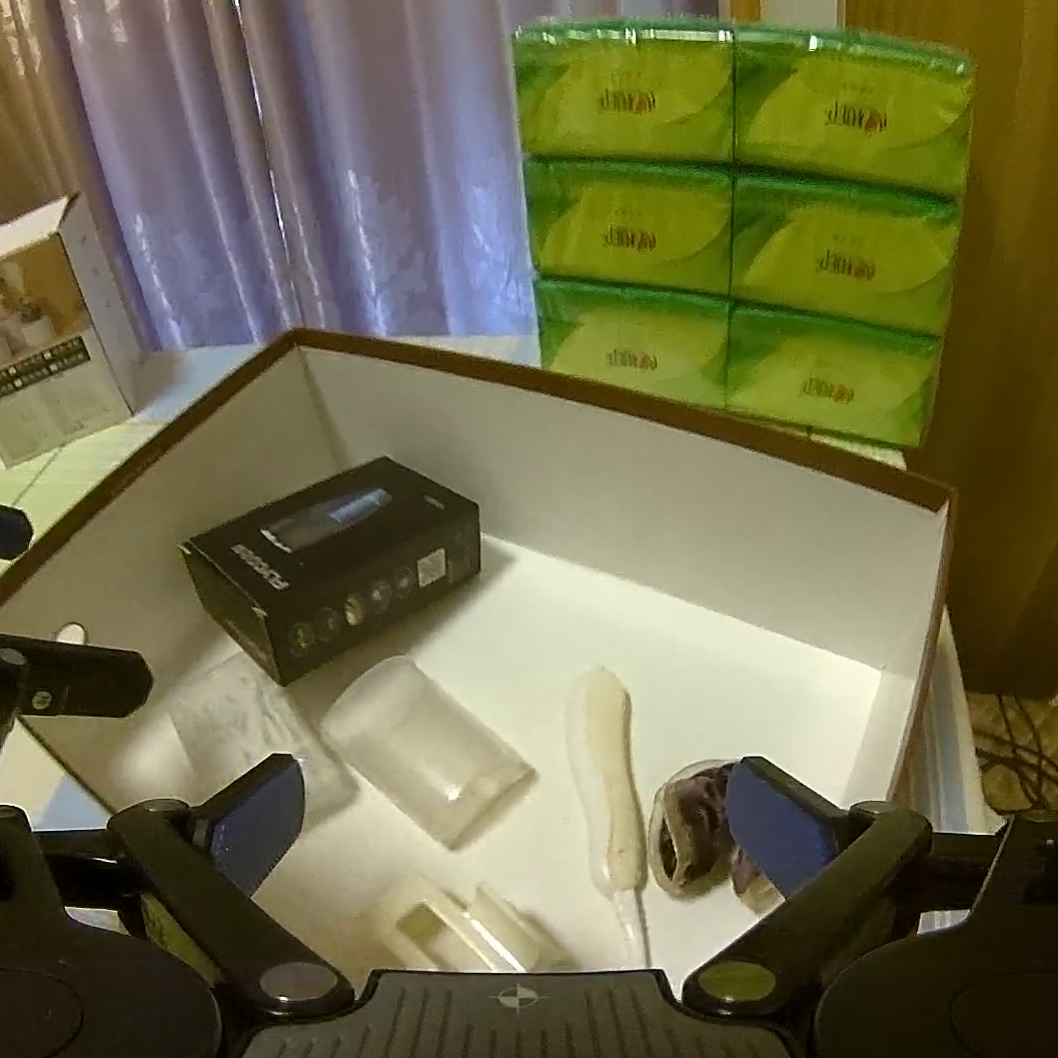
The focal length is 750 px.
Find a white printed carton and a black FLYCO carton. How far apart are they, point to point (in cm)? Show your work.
White printed carton: pixel (39, 330), depth: about 46.9 cm
Black FLYCO carton: pixel (334, 566), depth: about 32.8 cm
Gap across the image: about 34.2 cm
Depth gap = 46.9 - 32.8 = 14.1 cm
Total distance = sqrt(gap across the image^2 + depth gap^2) = sqrt(34.2^2 + 14.1^2) = 37.0 cm
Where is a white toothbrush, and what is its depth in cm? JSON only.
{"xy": [605, 766], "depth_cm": 31.3}
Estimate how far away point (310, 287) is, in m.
1.34
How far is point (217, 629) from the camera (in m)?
0.38
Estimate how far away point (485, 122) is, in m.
1.14
